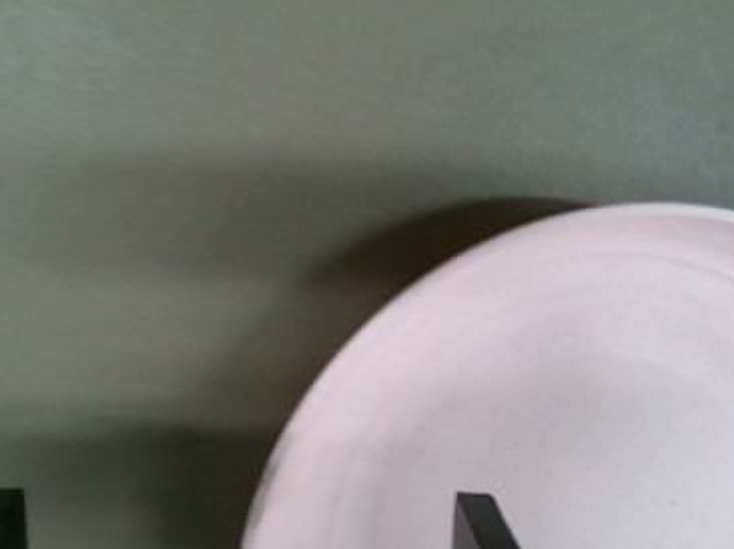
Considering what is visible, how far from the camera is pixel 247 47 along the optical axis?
19.0cm

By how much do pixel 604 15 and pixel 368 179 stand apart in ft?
0.251

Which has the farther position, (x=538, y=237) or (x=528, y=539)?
(x=528, y=539)

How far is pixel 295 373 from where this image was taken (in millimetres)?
209

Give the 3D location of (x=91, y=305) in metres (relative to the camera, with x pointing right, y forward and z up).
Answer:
(-0.070, 0.193, -0.008)

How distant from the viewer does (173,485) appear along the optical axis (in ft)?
0.680

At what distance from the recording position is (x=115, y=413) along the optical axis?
7.86 inches

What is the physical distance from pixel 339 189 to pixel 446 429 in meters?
0.072

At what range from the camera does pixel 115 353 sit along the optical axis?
0.197 m

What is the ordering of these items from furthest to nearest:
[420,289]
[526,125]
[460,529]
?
[526,125]
[420,289]
[460,529]

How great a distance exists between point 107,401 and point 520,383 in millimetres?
111

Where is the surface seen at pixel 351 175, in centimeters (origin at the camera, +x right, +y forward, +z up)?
(-0.4, 20.3, 2.6)

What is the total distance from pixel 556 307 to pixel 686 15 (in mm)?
86

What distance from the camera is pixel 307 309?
20.7 cm

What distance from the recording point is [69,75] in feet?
0.596

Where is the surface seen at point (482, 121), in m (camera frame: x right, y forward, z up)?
(0.030, 0.208, 0.041)

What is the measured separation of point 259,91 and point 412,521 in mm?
124

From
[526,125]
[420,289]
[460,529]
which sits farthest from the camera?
[526,125]

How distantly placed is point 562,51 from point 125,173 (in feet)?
0.389

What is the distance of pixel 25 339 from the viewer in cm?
19.1

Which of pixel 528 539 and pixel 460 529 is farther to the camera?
pixel 528 539

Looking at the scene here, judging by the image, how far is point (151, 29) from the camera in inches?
7.25
